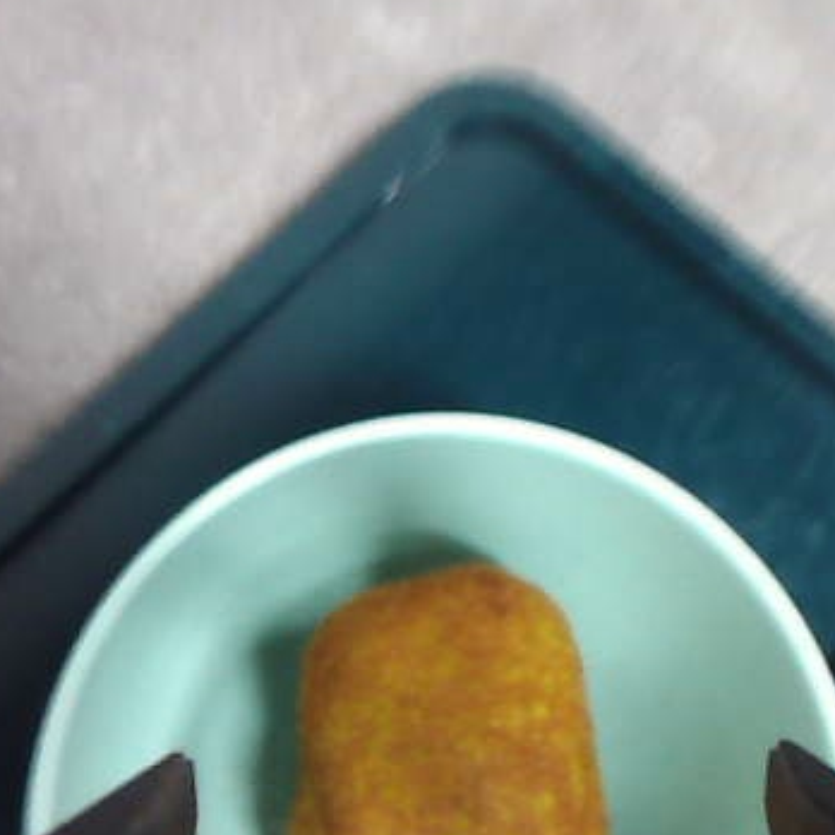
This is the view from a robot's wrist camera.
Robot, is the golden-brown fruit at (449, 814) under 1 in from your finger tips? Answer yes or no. no
